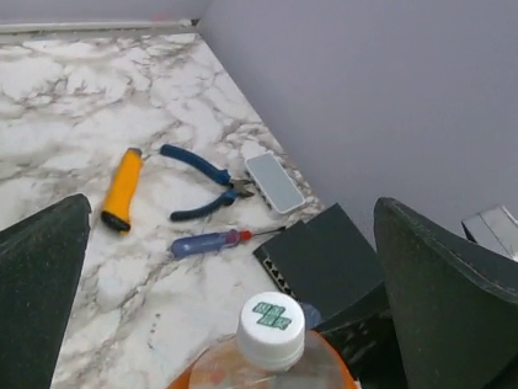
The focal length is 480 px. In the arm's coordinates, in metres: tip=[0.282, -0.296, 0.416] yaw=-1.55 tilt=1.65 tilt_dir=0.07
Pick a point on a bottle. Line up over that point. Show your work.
Bottle: pixel (274, 380)
Going straight down, the gripper lands: below the image
Offset right in the image ≈ 0.072 m
Offset up in the image ≈ -0.011 m, after correcting for the viewing angle (in raw pixels, the point is above the landing spot)
Image right, in the arm's axes = (cos(yaw), sin(yaw)) = (cos(-1.55), sin(-1.55)) = (0.021, -1.000)
Image up, in the arm's axes = (-sin(yaw), cos(yaw)) = (1.000, 0.021)
Move = offset right × image right + offset up × image up = 0.072 × (0.021, -1.000) + (-0.011) × (1.000, 0.021) = (-0.009, -0.072) m
Goal = tip + move = (0.282, -0.296) + (-0.009, -0.072) = (0.273, -0.368) m
Distance to move = √((-0.009)² + (-0.072)²) = 0.073 m
Lined up already (within 0.02 m)? 0.073 ≥ 0.02, so no
